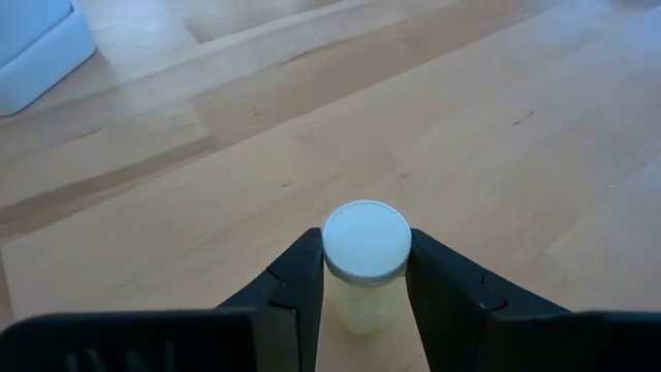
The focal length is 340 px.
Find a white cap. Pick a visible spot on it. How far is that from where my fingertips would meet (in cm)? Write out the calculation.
Where the fingertips would meet: pixel (364, 247), depth ≈ 11.0 cm
White cap: pixel (366, 230), depth ≈ 9.9 cm
Ahead = object depth − fingertip depth = 9.9 − 11.0 = -1.1 cm
Right of the fingertips ≈ 0.0 cm
Down from the fingertips ≈ -0.7 cm
Total distance = √(ahead² + right² + down²) = √((-1.1)² + 0.0² + (-0.7)²) = 1.3 cm
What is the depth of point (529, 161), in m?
0.203
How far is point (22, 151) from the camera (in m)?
0.176
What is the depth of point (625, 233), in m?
0.182
